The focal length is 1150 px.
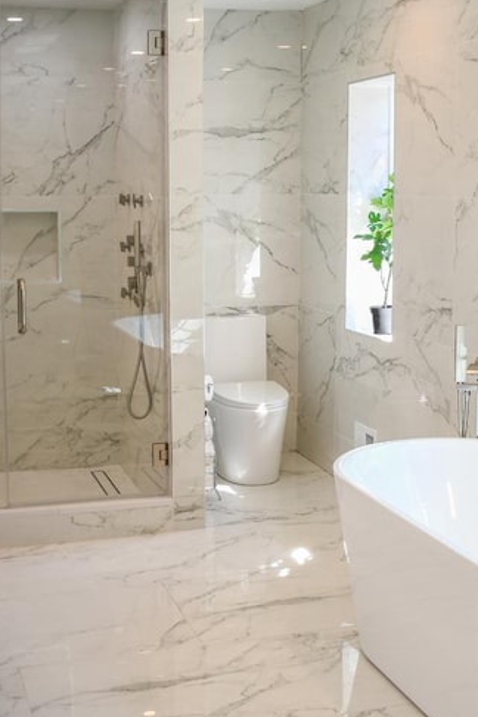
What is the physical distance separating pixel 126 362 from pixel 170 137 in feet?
3.41

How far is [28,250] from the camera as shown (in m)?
5.08

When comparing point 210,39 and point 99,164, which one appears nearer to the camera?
point 99,164

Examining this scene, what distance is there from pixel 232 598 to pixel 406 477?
823 millimetres

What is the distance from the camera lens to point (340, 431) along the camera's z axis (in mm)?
5938

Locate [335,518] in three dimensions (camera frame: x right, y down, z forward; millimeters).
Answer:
(444, 734, 5324)

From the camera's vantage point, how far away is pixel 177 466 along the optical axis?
205 inches

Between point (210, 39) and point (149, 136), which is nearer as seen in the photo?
point (149, 136)

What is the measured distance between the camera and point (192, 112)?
497 cm

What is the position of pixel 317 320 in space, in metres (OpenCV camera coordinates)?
(0.43, -0.21, 6.20)

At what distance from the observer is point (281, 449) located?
6073mm

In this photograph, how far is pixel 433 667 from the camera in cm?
328

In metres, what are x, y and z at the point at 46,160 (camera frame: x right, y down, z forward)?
(-0.85, -0.88, 5.03)

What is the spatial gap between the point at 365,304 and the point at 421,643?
2745 mm

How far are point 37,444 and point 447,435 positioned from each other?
5.97ft

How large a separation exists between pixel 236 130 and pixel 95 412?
1916mm

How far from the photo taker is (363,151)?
227 inches

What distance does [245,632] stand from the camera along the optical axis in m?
4.01

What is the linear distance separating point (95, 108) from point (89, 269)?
0.72 meters

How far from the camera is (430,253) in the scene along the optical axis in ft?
16.0
